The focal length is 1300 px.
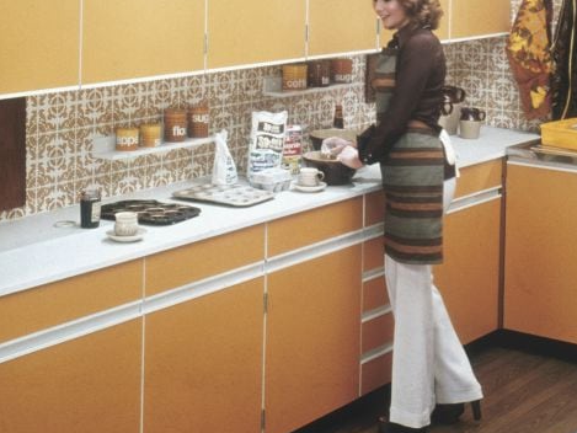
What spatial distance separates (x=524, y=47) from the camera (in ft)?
19.4

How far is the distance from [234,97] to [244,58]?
474 mm

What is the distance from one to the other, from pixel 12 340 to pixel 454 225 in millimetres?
2391

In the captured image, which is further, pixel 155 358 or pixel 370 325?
pixel 370 325

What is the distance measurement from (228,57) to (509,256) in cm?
190

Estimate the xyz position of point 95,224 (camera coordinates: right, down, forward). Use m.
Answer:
(-0.60, 0.03, 4.09)

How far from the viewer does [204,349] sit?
410cm

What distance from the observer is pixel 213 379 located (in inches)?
164

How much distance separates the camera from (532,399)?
5.19 meters

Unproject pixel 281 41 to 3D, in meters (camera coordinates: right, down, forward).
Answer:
(-0.03, -0.62, 4.62)

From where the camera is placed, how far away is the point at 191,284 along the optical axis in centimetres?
402

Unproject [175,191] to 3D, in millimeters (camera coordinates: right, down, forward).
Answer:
(-400, -89, 4642)

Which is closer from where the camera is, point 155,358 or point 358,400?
point 155,358

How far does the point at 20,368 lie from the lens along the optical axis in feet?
11.4

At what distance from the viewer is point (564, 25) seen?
5810 mm

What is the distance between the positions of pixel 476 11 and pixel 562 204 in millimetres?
958

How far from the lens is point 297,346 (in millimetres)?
4526

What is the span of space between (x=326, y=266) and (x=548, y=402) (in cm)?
120

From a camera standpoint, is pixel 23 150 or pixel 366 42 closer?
pixel 23 150

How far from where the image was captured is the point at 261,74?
504 centimetres

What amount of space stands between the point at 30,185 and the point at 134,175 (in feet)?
1.67
